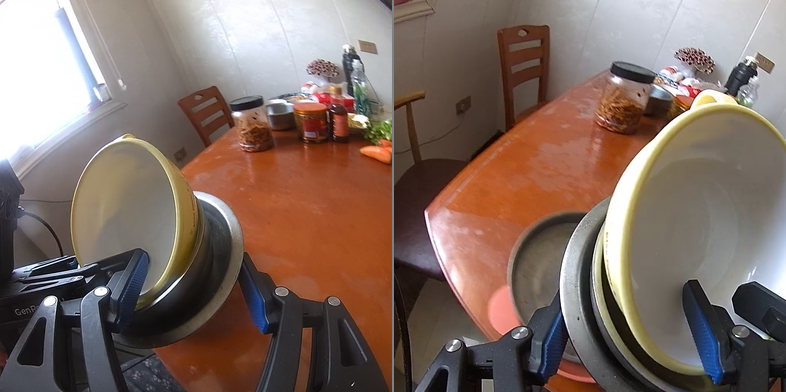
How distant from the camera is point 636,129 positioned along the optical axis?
20.56 inches

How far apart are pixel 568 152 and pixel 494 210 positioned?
0.551 feet

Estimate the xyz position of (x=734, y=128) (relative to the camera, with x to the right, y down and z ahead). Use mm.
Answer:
(70, -36, 100)

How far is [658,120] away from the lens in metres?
0.604

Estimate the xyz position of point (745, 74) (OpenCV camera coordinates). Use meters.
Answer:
(0.537, -0.474, 0.655)

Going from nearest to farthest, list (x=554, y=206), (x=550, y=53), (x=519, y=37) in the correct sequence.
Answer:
(x=554, y=206) < (x=519, y=37) < (x=550, y=53)

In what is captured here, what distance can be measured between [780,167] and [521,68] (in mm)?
1296

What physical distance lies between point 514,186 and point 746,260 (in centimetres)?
28.4

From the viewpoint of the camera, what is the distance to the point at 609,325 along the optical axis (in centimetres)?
8.6

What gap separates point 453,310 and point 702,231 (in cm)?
104.0

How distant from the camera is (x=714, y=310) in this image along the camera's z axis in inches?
3.19

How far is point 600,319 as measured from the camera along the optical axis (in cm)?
8.8

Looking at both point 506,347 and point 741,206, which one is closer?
point 506,347

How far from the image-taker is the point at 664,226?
0.119 meters

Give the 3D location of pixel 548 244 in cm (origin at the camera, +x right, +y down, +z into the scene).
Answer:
(-3.9, 4.4, 21.5)

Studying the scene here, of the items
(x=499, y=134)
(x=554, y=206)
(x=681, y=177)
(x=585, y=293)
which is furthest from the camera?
(x=499, y=134)

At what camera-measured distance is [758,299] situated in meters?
0.089

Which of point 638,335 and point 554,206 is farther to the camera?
point 554,206

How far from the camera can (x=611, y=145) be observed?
1.449ft

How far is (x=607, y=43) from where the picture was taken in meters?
1.115

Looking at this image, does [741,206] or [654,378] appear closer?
[654,378]

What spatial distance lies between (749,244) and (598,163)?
29.3 centimetres

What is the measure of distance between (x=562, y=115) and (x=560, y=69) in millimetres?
968
